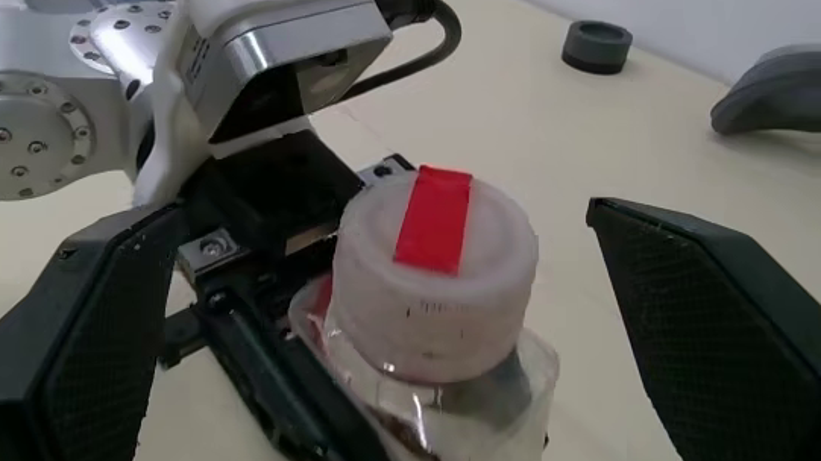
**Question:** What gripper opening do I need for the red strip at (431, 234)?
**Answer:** around 12mm

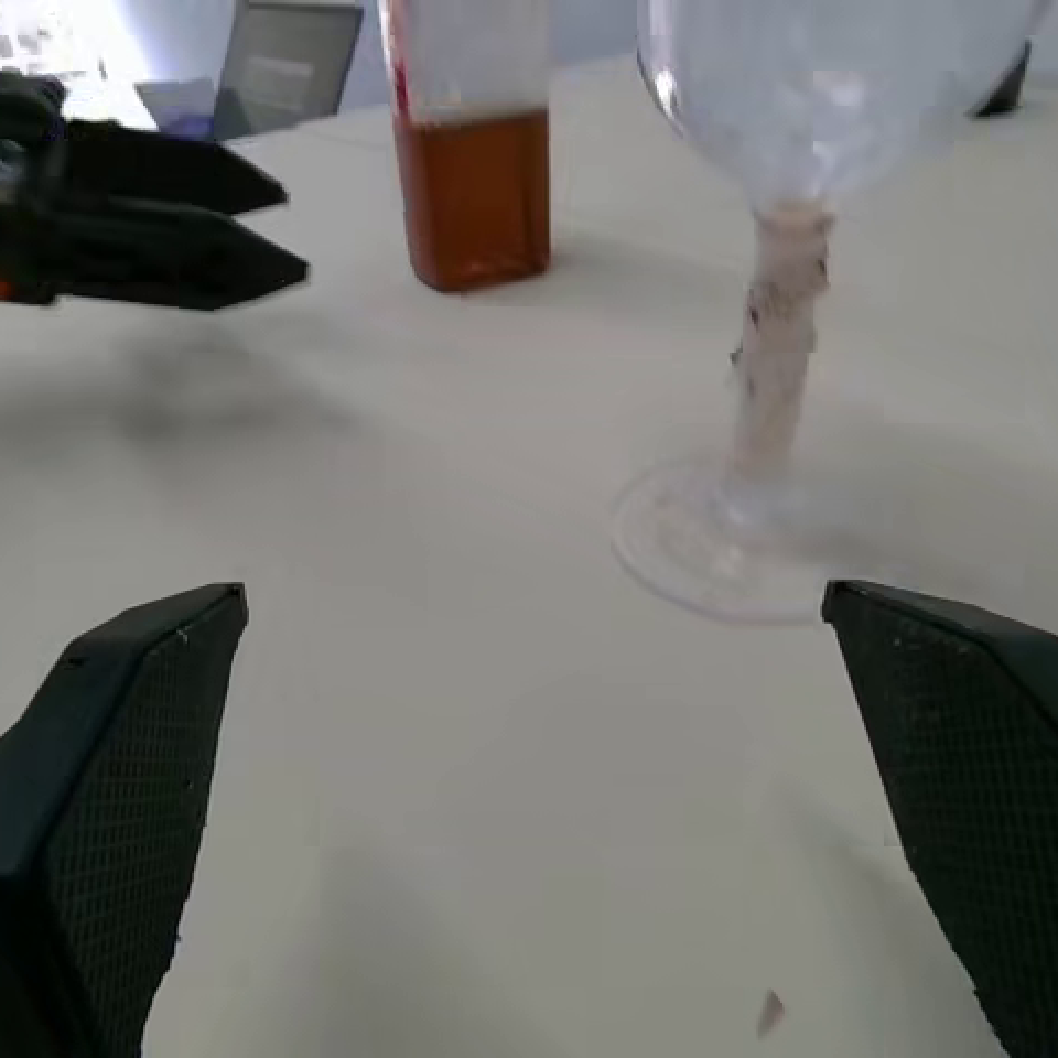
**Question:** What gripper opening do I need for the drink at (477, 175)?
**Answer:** around 57mm

